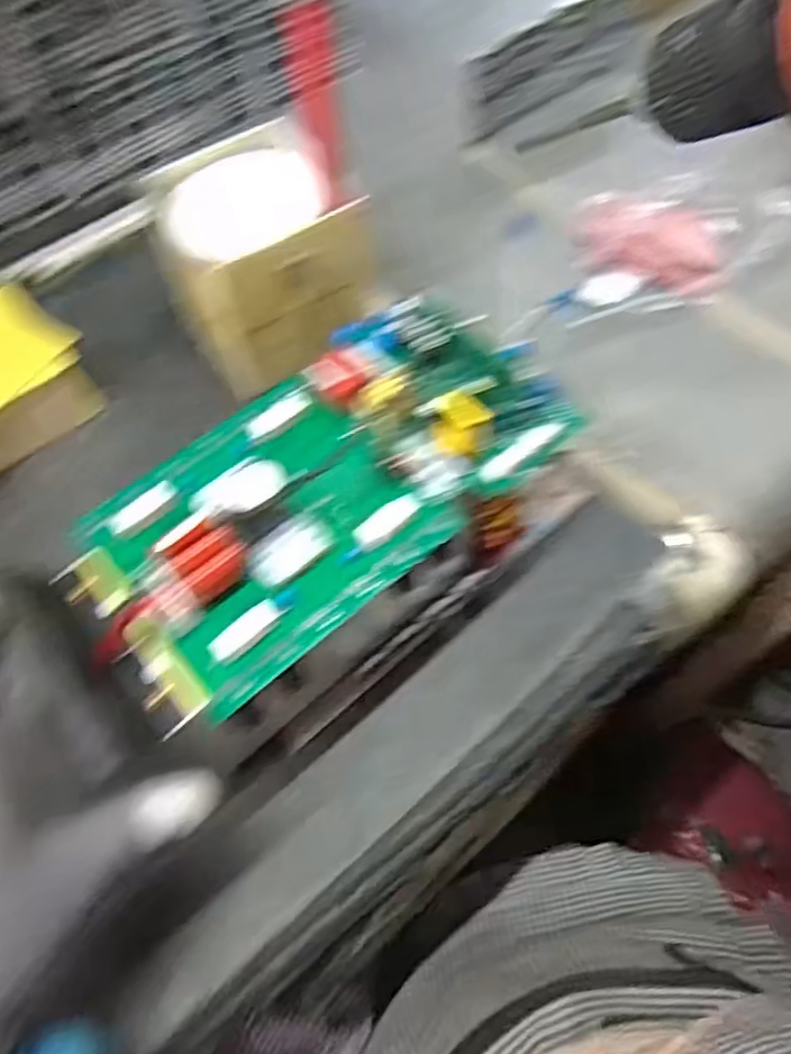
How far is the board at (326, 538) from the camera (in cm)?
33.5
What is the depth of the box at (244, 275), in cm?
48.2
